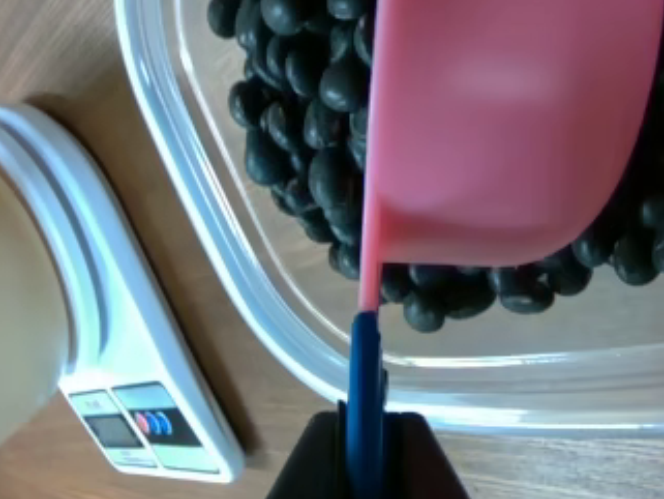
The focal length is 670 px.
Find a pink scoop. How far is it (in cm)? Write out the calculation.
Location: (518, 25)
Opposite edges: (375, 58), (649, 80)
Apparent size = √((649 - 375)² + (80 - 58)²) = 275 px
Real size ≈ 3.7 cm
Distance = focal length · real size / apparent size = 670 · 3.7 / 275 = 9.0 cm
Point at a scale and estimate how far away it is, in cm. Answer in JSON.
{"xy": [137, 392], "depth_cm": 33.9}
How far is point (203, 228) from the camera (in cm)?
14.6
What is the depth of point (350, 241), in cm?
13.6
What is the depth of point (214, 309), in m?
0.306
